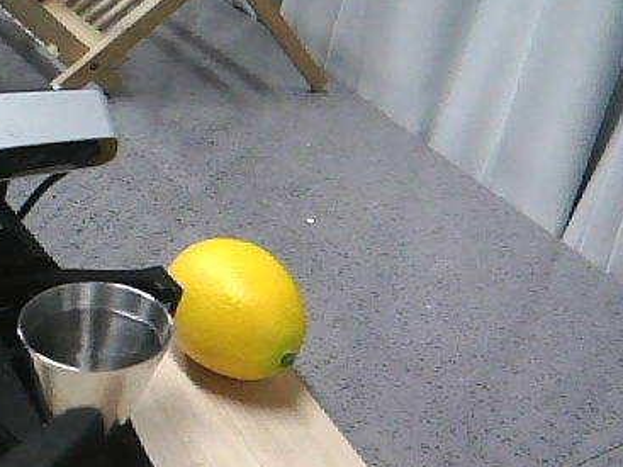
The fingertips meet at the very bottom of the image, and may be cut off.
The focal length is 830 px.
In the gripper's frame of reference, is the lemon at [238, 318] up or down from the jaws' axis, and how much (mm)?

106 millimetres down

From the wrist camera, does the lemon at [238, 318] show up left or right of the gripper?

left

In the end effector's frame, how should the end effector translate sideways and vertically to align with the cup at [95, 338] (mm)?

96 millimetres left, 60 millimetres down

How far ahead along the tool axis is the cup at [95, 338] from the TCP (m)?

approximately 0.154 metres

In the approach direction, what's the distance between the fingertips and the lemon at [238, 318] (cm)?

approximately 26.2 centimetres

